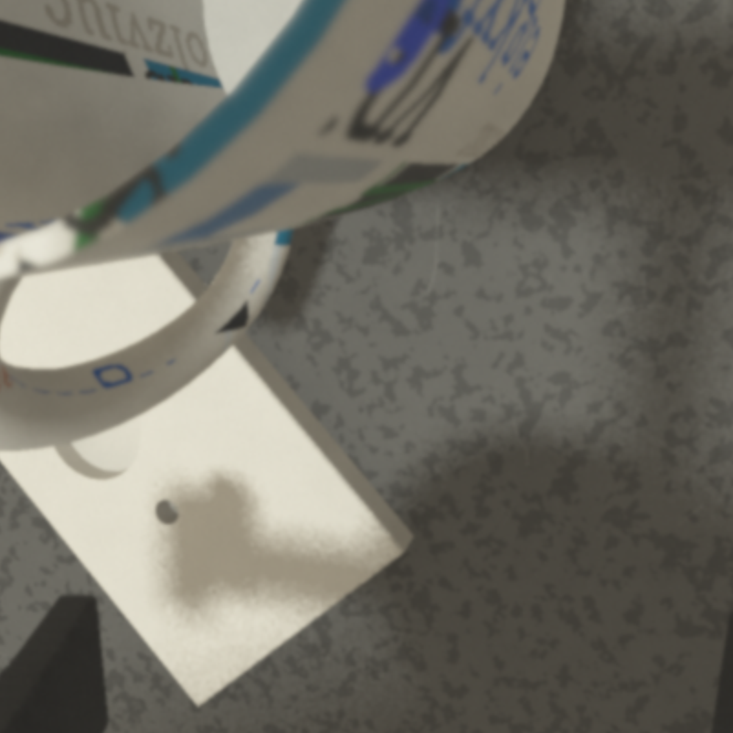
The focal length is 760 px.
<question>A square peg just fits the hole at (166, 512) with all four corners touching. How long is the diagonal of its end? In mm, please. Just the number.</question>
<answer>6</answer>
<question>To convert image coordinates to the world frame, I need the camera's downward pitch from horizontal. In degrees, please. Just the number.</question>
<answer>67</answer>
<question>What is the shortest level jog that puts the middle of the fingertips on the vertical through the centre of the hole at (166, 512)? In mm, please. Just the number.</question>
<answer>69</answer>
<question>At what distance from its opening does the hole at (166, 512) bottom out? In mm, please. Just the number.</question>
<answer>6</answer>
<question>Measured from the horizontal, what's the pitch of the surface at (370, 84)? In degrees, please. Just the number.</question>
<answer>90</answer>
